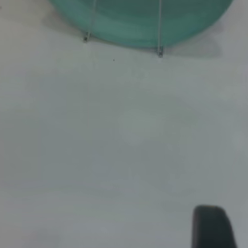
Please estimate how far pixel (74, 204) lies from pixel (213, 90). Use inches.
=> Best guess: 7.6 in.
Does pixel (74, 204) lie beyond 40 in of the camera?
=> no
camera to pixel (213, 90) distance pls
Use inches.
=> Depth: 20.5 in.
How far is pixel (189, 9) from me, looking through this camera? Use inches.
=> I'd estimate 20.7 in.
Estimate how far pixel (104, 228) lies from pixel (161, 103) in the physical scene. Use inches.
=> My estimate is 5.7 in.
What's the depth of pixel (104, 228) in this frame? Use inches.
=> Somewhere near 17.2 in.
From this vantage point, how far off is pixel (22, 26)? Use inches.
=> Depth: 21.5 in.
